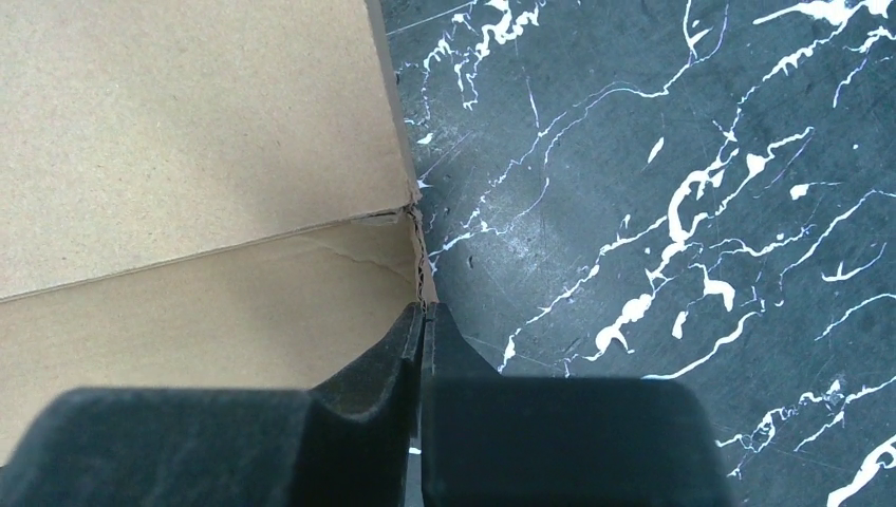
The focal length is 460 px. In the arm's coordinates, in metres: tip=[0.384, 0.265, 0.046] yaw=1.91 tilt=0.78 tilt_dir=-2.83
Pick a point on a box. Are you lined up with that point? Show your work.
Box: pixel (212, 266)
Going straight down, the gripper lands at: (425, 297)
Error right in the image ≈ -0.080 m
Error up in the image ≈ 0.013 m
Image right, in the arm's axes = (cos(yaw), sin(yaw)) = (cos(1.91), sin(1.91)) = (-0.333, 0.943)
Image up, in the arm's axes = (-sin(yaw), cos(yaw)) = (-0.943, -0.333)
Move = error right × image right + error up × image up = -0.080 × (-0.333, 0.943) + 0.013 × (-0.943, -0.333) = (0.014, -0.080) m
New position = tip + move = (0.384, 0.265) + (0.014, -0.080) = (0.398, 0.185) m
Length of the move = √(0.014² + (-0.080)²) = 0.081 m
Lined up (within 0.02 m)? 0.081 ≥ 0.02, so no
